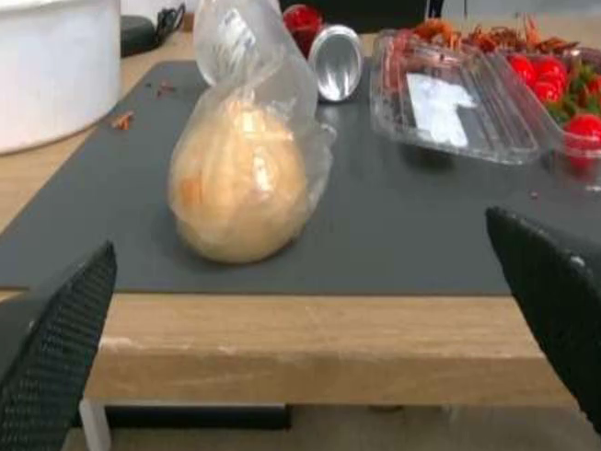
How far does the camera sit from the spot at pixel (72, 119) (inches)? 14.4 inches.
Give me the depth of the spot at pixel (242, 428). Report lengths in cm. 118.2 centimeters.
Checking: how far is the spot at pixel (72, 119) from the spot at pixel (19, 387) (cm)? 34.1 centimeters.
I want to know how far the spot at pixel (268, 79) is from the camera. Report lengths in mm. 238 millimeters.
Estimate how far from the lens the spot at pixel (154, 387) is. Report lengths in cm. 19.4 centimeters.
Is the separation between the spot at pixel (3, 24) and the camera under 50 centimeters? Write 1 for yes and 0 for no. 1
